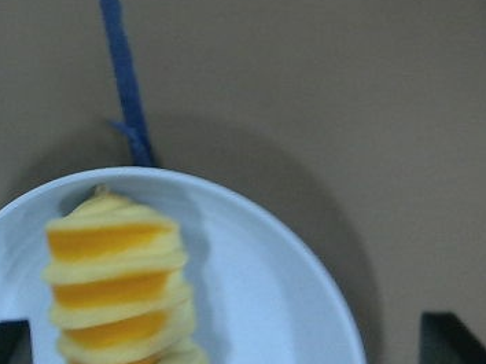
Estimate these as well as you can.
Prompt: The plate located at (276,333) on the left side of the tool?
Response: no

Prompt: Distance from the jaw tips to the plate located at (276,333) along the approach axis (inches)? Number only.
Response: 4.9

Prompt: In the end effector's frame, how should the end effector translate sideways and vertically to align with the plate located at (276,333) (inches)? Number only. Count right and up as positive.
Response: 1.3, -2.4

